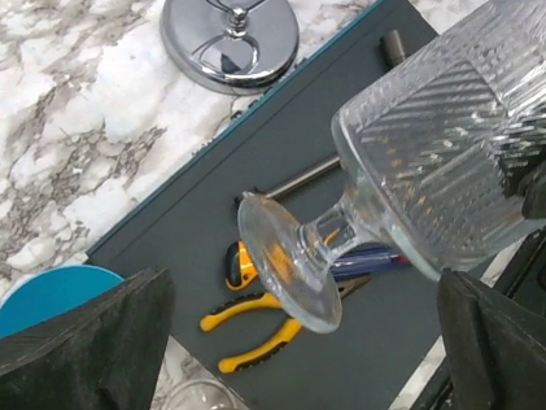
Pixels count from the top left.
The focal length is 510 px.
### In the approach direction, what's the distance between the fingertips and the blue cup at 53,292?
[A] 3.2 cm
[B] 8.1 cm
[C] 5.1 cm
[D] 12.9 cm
B

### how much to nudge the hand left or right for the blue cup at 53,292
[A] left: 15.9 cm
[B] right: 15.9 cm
A

